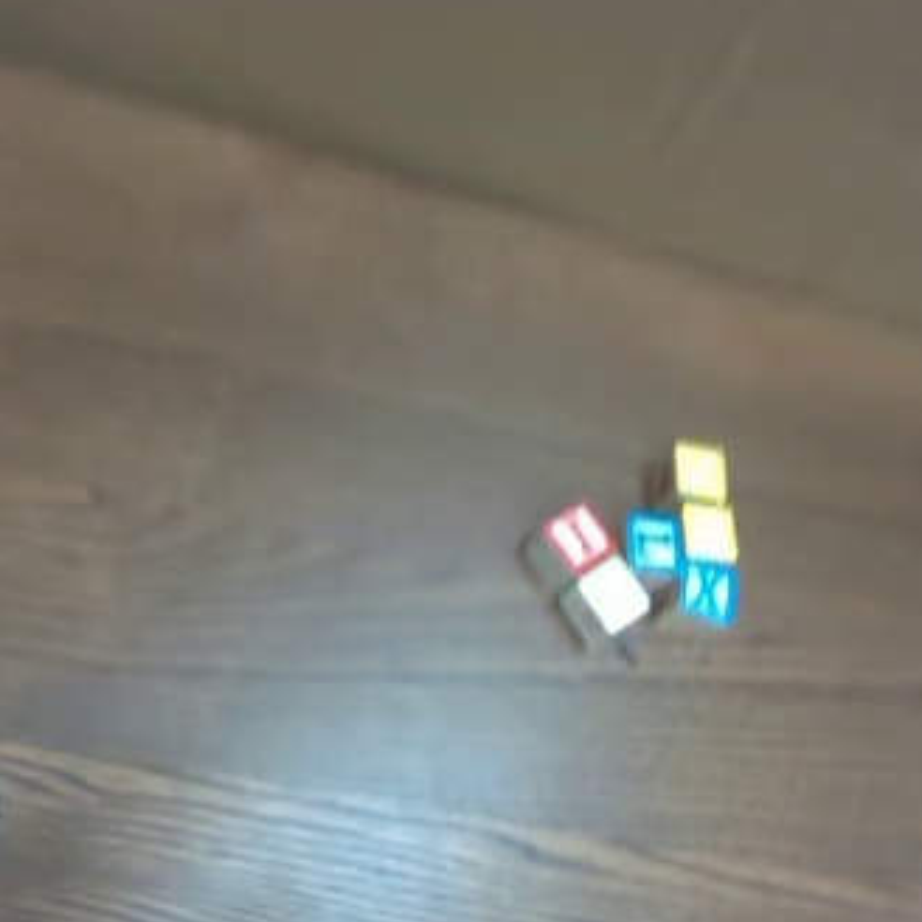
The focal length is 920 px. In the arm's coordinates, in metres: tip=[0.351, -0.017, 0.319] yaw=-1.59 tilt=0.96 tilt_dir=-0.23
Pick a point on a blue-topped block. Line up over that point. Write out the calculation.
Blue-topped block: pixel (706, 580)
Spot straight below the gripper: (222, 899)
Gap right in the image ≈ 0.226 m
Gap up in the image ≈ 0.154 m
Image right, in the arm's axes = (cos(yaw), sin(yaw)) = (cos(-1.59), sin(-1.59)) = (-0.019, -1.000)
Image up, in the arm's axes = (-sin(yaw), cos(yaw)) = (1.000, -0.019)
Move = gap right * image right + gap up * image up = 0.226 * (-0.019, -1.000) + 0.154 * (1.000, -0.019) = (0.150, -0.229) m
Goal = tip + move = (0.351, -0.017) + (0.150, -0.229) = (0.501, -0.246) m
Distance to move = sqrt(0.150^2 + (-0.229)^2) = 0.274 m
Lined up before the move (within 0.02 m)? 0.274 >= 0.02, so no
